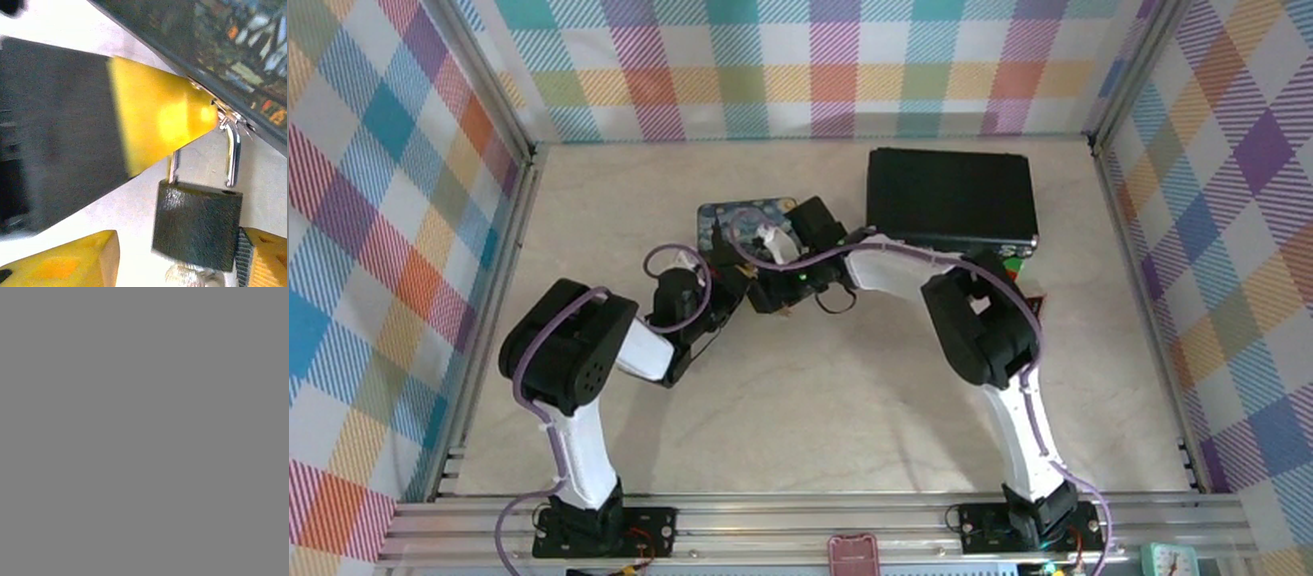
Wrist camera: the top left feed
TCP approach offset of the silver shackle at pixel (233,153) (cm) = 1.3
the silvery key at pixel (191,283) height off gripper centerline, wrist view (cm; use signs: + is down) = 1.5
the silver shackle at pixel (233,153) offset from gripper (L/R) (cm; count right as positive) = 2.1
